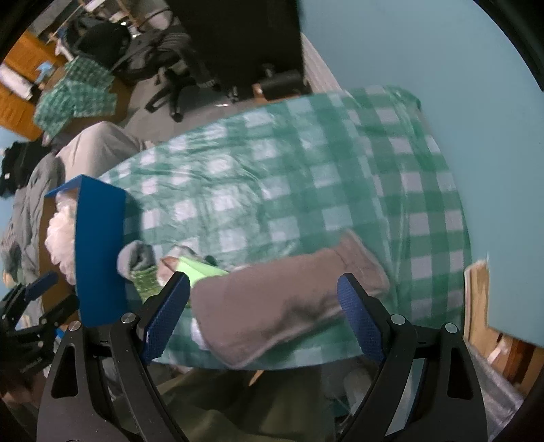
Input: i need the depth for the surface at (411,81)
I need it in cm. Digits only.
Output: 22.7
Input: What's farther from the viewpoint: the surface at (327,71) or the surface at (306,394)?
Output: surface at (327,71)
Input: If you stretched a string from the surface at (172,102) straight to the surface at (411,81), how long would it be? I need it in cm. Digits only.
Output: 135.4
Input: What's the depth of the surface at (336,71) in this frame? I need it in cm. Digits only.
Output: 53.3
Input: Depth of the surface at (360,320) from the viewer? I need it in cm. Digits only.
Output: 8.1
